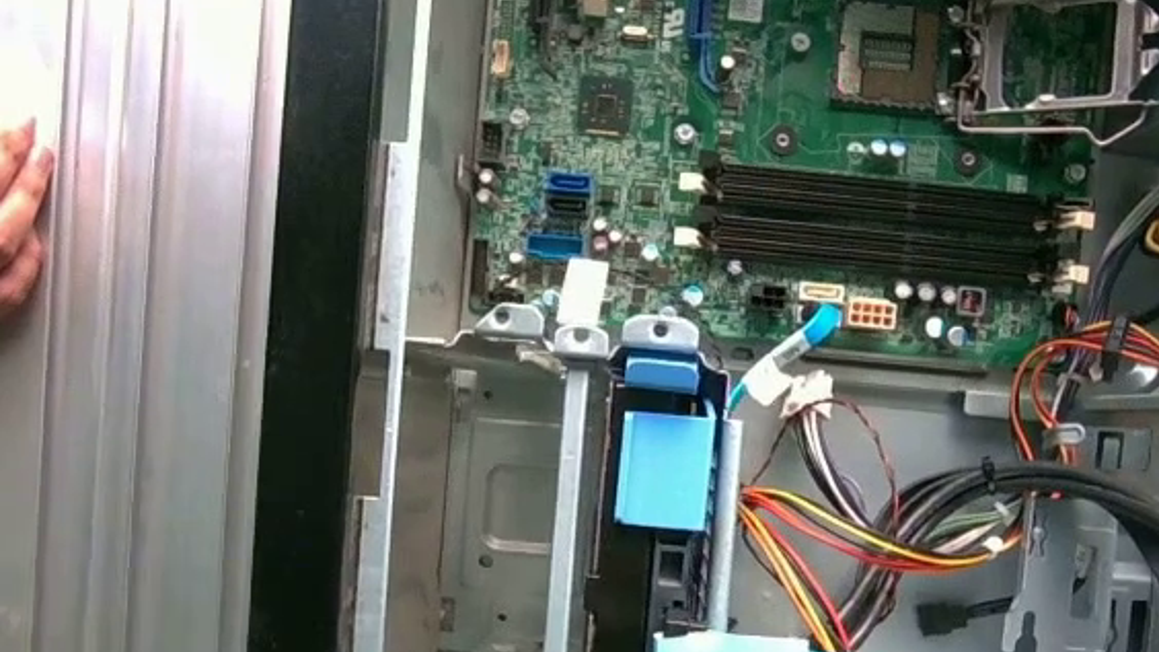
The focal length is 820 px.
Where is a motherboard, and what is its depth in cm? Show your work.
Location: (720, 118)
Edge pixels: (482, 114), (1090, 161)
Size in pixels = sqrt((1090 - 482)**2 + (161 - 114)**2) = 610 px
Actual size ~ 24.4 cm
Distance from the camera = focal length * actual size / size in pixels = 820 * 24.4 / 610 = 32.8 cm
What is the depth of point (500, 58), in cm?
31.6
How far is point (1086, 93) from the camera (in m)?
0.32
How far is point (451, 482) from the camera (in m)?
0.34
